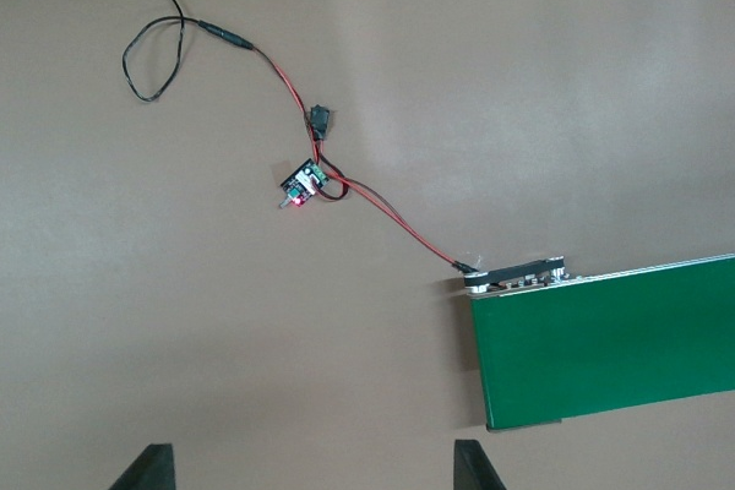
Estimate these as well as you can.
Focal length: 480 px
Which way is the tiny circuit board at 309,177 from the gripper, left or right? Going by the photo, left.
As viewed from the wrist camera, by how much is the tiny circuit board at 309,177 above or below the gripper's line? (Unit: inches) Estimate: 5.5 inches up.
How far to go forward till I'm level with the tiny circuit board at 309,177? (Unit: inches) 16.1 inches along the approach axis.
